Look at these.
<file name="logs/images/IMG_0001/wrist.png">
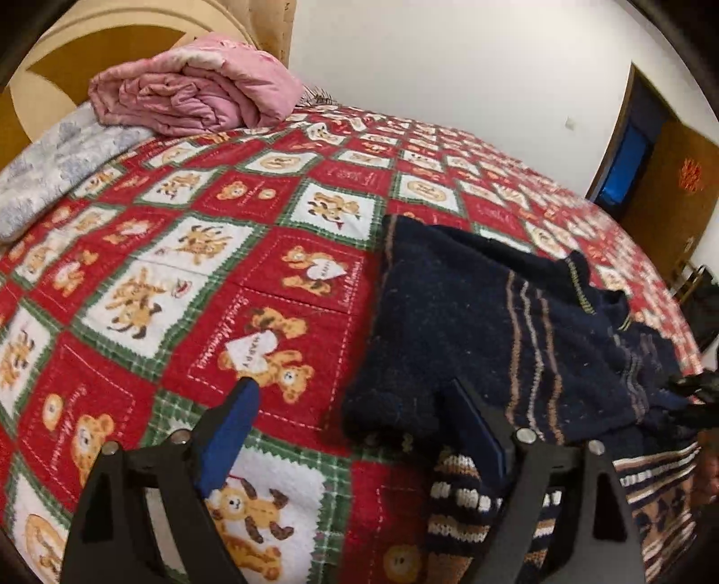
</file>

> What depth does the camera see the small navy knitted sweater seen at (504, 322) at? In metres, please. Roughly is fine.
0.17
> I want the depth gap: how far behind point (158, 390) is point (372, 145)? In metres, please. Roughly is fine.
0.35
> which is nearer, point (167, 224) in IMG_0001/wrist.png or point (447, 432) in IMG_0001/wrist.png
point (447, 432) in IMG_0001/wrist.png
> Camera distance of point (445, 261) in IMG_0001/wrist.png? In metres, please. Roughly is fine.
0.19
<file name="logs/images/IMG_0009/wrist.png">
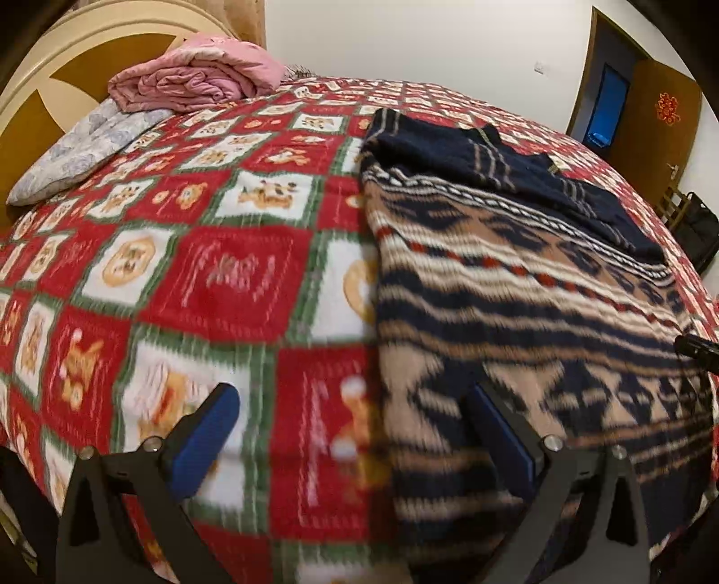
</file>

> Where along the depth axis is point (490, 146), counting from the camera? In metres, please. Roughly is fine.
0.33
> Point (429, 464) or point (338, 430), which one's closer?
point (429, 464)
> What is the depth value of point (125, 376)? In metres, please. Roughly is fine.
0.11
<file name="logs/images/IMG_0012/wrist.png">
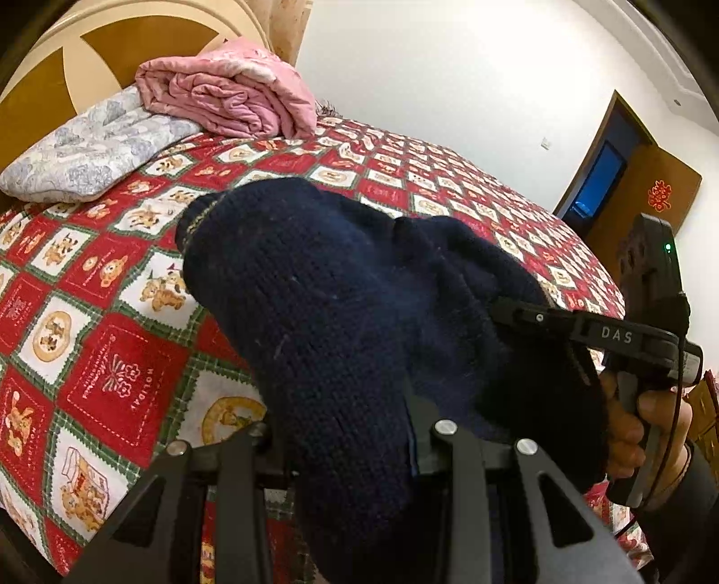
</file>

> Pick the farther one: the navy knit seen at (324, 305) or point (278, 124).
point (278, 124)
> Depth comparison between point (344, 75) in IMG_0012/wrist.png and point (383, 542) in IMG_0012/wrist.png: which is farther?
point (344, 75) in IMG_0012/wrist.png
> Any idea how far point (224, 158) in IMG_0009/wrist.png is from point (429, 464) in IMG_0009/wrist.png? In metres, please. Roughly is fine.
0.33
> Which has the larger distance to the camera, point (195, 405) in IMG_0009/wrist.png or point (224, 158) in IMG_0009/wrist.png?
point (224, 158) in IMG_0009/wrist.png
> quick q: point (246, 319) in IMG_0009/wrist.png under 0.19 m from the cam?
Yes
